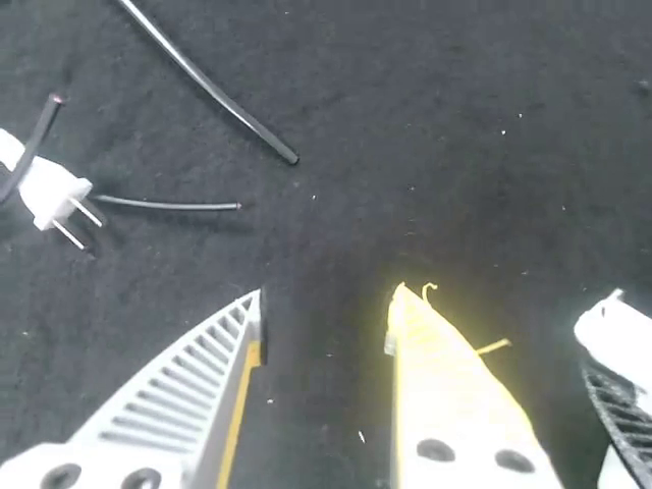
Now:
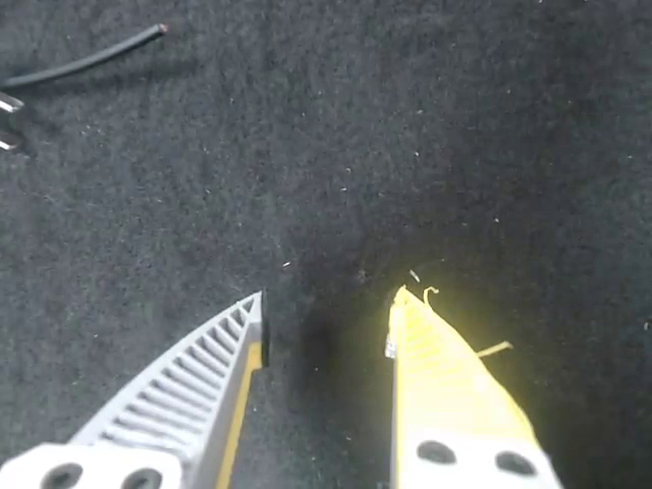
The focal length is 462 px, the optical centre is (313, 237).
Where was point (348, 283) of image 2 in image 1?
[313, 433]
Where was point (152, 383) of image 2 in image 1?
on the gripper
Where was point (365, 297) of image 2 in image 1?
[322, 448]
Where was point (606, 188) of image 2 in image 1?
hidden
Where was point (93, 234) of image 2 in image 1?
[125, 335]
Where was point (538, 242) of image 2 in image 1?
hidden
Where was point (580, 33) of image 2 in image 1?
[517, 296]
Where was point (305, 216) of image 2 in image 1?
[295, 369]
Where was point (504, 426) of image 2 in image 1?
on the gripper
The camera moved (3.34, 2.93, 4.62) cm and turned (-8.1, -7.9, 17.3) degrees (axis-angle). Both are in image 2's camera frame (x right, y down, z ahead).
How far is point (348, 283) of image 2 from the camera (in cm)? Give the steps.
Same point in image 1: (313, 433)
Lens distortion: small
Without the rotation = (313, 433) rotated by (8.1, 7.9, -17.3) degrees = (422, 345)
Shift in x = 422 − 348 = 74 px
Pixels from centre = 422 − 313 = 109 px
Depth = (focal length × move right − pixels from centre × move ahead) ÷ shift = (462 × 3.34 − 109 × 4.62) ÷ 74 = (1543.08 − 503.58) ÷ 74 = 1039.5 ÷ 74 = 14.0 cm
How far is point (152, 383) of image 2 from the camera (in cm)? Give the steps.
Same point in image 1: it moves with the camera, so can't triangulate
Depth ≈ 8.7 cm
